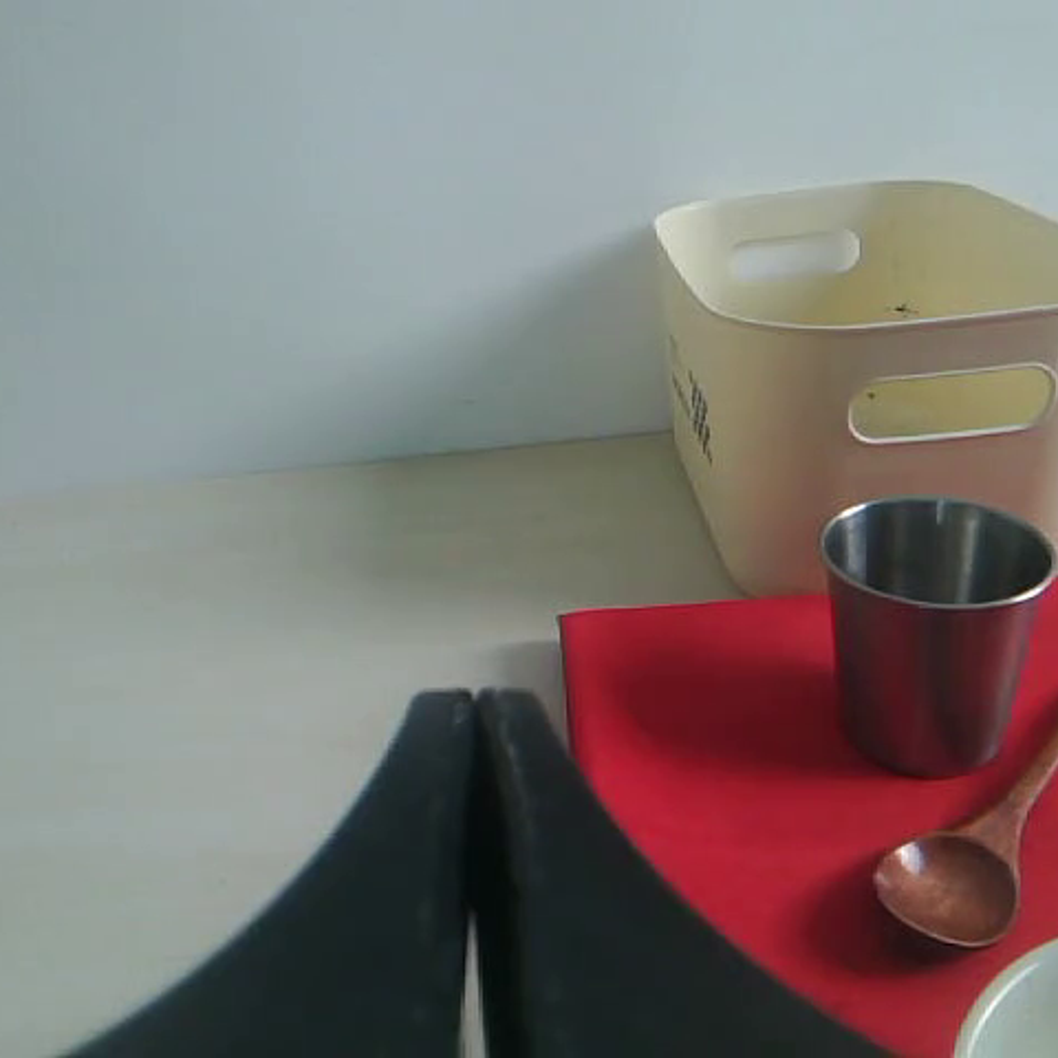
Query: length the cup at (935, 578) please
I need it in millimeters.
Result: 96 mm
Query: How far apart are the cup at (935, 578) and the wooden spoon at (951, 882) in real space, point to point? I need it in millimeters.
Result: 113 mm
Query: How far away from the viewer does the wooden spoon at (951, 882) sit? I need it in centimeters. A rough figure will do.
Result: 33 cm
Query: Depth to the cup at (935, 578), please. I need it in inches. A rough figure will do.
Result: 16 in
